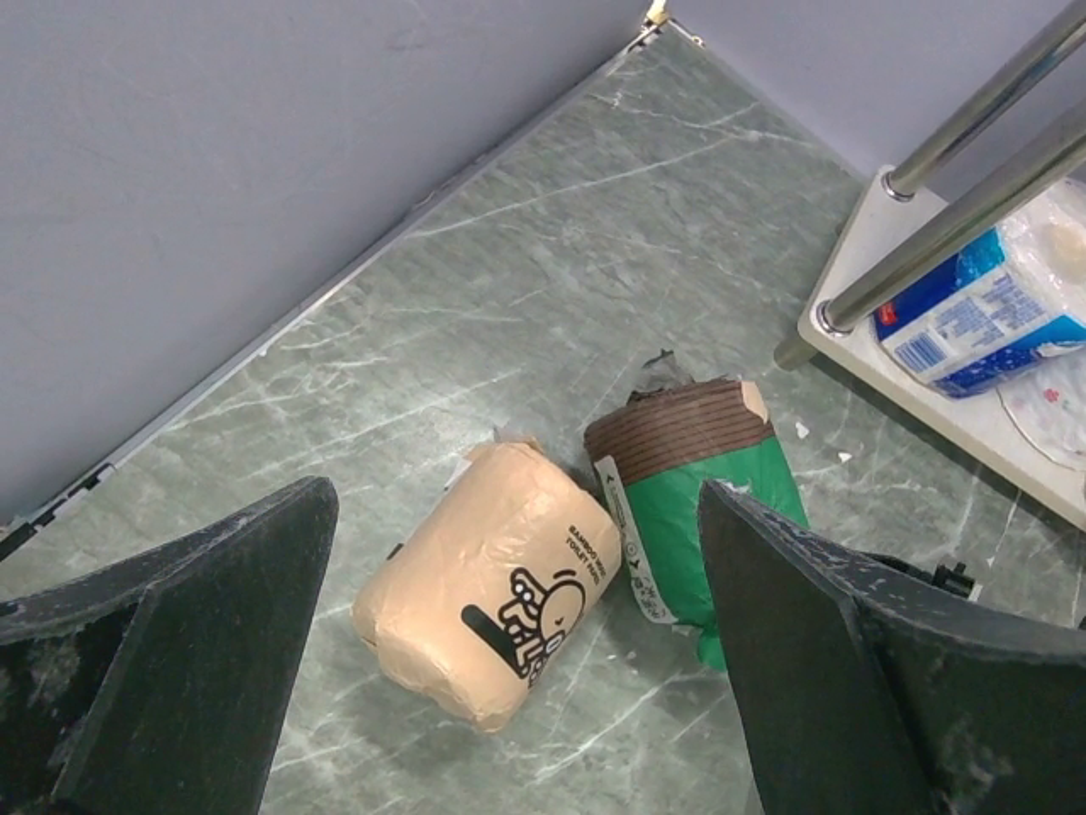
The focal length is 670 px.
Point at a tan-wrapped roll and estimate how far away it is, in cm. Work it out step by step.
Position in the image: (484, 593)
Edge pixels: (409, 686), (575, 484)
Apparent size = sqrt((575 - 409)^2 + (686 - 484)^2) = 261 px
Physical size: about 12.5 cm
Distance = focal length * physical size / apparent size = 670 * 12.5 / 261 = 32.1 cm
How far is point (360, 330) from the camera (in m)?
0.458
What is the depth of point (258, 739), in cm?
10.5
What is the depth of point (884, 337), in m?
0.468
